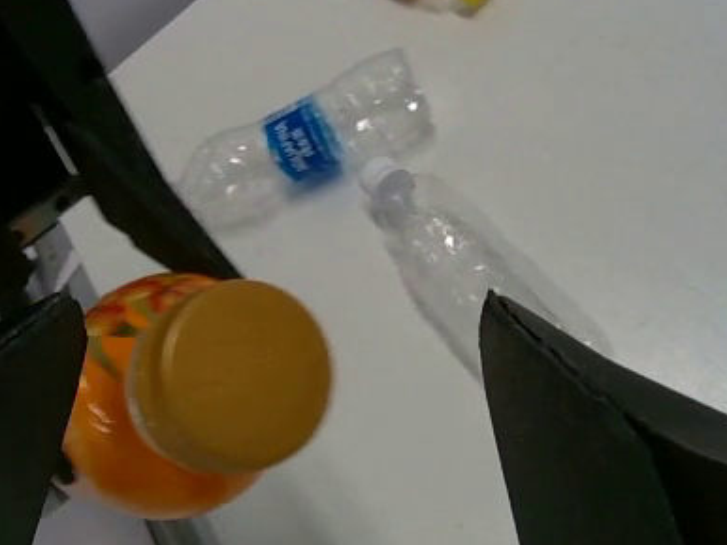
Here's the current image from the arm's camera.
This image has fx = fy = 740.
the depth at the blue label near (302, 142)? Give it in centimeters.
55.9
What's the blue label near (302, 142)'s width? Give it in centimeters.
4.9
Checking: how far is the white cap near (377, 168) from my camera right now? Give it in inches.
22.6
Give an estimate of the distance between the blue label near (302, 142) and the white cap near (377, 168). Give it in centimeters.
6.3
